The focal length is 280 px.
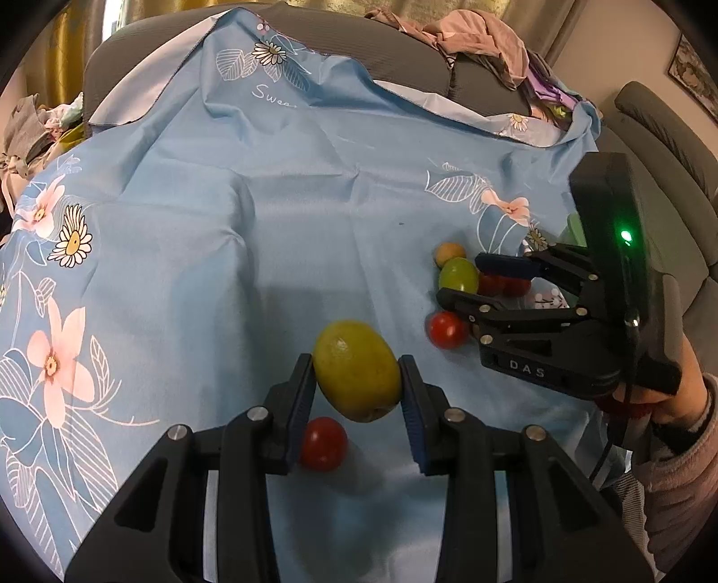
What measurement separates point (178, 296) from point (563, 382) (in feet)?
0.731

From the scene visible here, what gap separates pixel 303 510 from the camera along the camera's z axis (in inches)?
4.27

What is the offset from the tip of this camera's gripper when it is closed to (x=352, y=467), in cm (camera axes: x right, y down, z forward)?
(-0.4, 6.3, 0.2)

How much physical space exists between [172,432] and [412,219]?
0.260m

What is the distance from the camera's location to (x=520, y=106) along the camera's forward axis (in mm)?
519

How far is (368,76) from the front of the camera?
0.379 metres

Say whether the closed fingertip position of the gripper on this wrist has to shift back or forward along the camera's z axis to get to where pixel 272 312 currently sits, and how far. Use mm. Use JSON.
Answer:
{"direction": "forward", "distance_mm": 43}

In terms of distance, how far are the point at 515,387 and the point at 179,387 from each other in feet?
0.782

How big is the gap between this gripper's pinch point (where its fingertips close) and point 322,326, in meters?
0.056

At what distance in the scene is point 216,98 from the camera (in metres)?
0.282

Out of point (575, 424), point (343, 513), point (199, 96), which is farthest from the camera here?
point (199, 96)

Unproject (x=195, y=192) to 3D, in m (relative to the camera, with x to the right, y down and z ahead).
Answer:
(-0.127, -0.078, 0.175)

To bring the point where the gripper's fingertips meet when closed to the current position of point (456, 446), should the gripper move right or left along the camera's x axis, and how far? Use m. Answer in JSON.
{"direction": "right", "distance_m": 0.028}

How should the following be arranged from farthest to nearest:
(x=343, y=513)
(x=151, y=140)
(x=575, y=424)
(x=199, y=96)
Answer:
(x=199, y=96), (x=151, y=140), (x=575, y=424), (x=343, y=513)

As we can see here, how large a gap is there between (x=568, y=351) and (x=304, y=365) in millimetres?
123

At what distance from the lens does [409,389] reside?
0.094 m

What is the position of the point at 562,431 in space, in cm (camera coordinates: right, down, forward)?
(15.7, 10.7, 15.0)

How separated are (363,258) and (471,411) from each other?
0.471 ft

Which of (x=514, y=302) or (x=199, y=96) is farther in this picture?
(x=199, y=96)

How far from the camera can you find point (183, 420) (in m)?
0.117

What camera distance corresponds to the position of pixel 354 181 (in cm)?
24.0

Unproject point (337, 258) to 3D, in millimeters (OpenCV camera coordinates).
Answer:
(-18, -27, 214)

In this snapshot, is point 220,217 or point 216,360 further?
point 220,217

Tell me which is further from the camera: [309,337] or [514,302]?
[514,302]

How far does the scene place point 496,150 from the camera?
49.6cm

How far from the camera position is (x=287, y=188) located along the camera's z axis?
0.717ft

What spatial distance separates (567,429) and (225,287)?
0.860 ft
